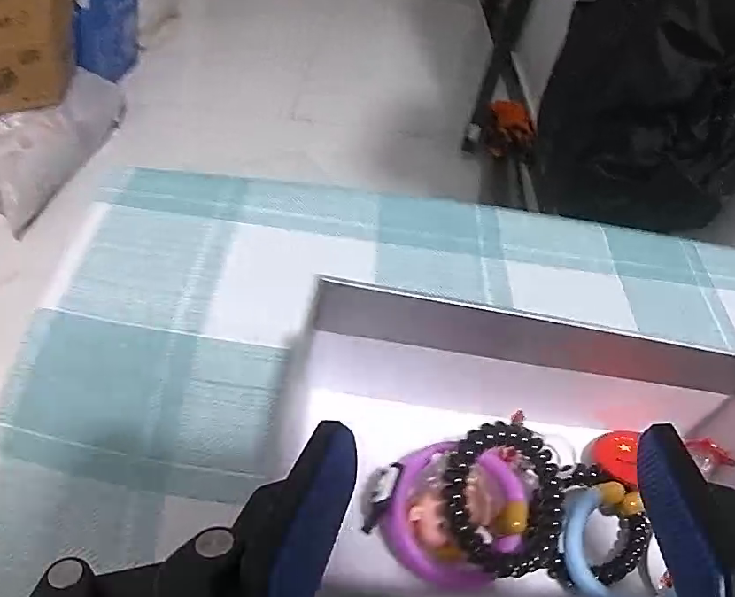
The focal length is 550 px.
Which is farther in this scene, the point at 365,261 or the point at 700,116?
the point at 700,116

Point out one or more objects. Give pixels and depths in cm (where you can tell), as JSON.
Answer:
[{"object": "light blue bangle", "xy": [580, 553]}, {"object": "black bag", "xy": [691, 34], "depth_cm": 34.8}, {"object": "purple bangle", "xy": [412, 544]}, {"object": "red round badge", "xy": [611, 451], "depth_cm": 19.8}, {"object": "table", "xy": [159, 336], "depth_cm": 22.4}]

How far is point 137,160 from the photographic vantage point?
0.984 metres

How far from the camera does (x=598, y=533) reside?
18.1 centimetres

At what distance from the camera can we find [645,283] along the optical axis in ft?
0.950

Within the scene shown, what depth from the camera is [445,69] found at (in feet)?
4.745

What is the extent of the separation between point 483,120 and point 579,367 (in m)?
1.002

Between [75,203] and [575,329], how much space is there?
94.9 centimetres

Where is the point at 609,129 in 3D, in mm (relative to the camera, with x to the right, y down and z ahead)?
(221, -161, 457)

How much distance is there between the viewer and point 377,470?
19.6 centimetres

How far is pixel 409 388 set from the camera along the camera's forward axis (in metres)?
0.208

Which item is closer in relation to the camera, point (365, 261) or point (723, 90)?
point (365, 261)

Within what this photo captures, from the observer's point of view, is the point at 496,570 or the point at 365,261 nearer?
the point at 496,570

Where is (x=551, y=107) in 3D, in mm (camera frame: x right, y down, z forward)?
(204, -222, 577)

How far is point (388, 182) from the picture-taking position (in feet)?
3.419

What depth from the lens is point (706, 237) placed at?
0.506m

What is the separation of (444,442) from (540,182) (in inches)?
19.53

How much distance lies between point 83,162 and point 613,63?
3.046ft
